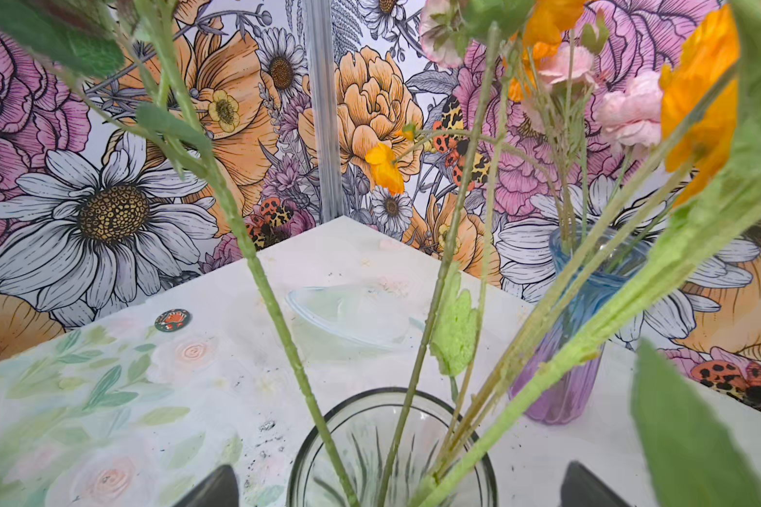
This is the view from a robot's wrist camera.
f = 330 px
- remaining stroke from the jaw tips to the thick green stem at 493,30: 15.1 cm
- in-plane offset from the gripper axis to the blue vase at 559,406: 20.1 cm right, 20.8 cm down
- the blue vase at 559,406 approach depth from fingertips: 23.7 cm
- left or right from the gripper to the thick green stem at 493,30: right
